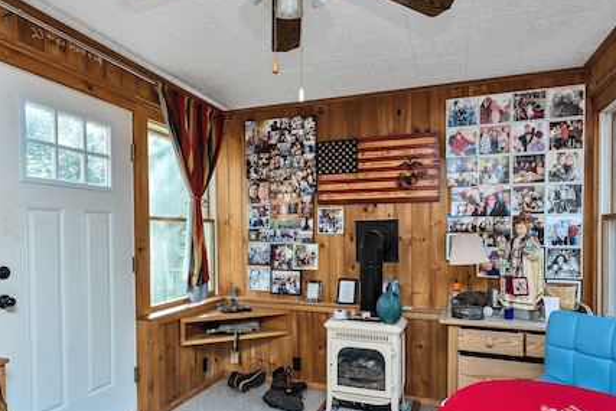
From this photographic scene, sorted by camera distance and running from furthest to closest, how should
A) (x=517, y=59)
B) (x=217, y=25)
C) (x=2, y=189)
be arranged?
1. (x=517, y=59)
2. (x=217, y=25)
3. (x=2, y=189)

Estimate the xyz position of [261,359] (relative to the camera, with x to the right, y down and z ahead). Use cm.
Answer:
(-44, 146, 372)

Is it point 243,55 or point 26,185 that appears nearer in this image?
point 26,185

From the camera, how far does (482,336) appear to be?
2.74 m

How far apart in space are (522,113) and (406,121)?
86cm

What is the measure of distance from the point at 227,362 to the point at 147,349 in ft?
3.64

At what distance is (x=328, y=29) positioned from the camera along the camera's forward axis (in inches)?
97.8

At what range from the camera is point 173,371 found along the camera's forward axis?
123 inches

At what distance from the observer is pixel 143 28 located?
245 centimetres

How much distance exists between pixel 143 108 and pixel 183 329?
1725 millimetres

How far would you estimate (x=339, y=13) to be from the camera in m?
2.32

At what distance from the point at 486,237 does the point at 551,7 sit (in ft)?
5.23

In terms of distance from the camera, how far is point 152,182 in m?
3.20

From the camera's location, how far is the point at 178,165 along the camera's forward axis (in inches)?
132

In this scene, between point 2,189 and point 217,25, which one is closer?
point 2,189

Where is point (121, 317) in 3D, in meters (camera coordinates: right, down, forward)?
(-1.30, 0.79, 2.75)

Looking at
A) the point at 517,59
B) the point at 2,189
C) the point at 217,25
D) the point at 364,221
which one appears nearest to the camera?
the point at 2,189

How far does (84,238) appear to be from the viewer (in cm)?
250

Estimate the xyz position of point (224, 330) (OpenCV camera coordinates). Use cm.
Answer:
(-71, 108, 338)

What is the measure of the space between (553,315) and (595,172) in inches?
52.3

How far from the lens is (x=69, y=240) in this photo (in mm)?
2405

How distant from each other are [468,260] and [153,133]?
8.43ft

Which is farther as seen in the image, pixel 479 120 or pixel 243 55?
pixel 479 120
